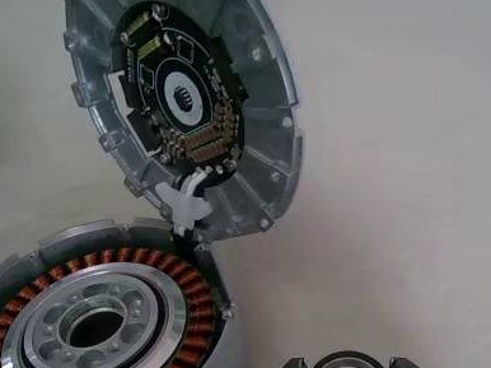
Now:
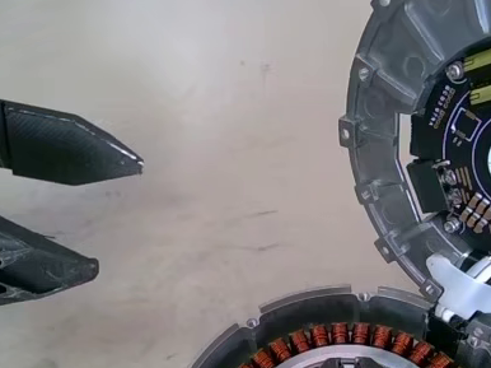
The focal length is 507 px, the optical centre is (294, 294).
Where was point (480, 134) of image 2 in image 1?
[156, 82]
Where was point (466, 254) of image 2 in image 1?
[179, 177]
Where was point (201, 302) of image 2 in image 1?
hidden
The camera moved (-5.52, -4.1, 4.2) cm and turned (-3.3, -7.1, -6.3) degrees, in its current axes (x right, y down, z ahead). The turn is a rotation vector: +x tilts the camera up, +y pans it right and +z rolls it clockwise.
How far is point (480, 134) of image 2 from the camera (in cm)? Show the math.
Same point in image 1: (156, 82)
Lens distortion: small
With the camera's turn undone = (156, 82) rotated by (3.3, 7.1, 6.3) degrees = (244, 42)
Parallax in x = 244 - 480 = -236 px
Pixels from centre = 244 - 294 = -50 px
Depth = (focal length * move right - pixels from centre * move ahead) / parallax = (507 * (-5.52) - (-50) * 4.2) / (-236) = (-2798.64 - (-210)) / (-236) = -2588.64 / (-236) = 11.0 cm
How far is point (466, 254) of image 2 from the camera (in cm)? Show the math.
Same point in image 1: (179, 177)
Lens distortion: small
With the camera's turn undone = (179, 177) rotated by (3.3, 7.1, 6.3) degrees = (257, 140)
Parallax in x = 257 - 466 = -209 px
Pixels from centre = 257 - 294 = -37 px
Depth = (focal length * move right - pixels from centre * move ahead) / parallax = (507 * (-5.52) - (-37) * 4.2) / (-209) = (-2798.64 - (-155.4)) / (-209) = -2643.24 / (-209) = 12.6 cm
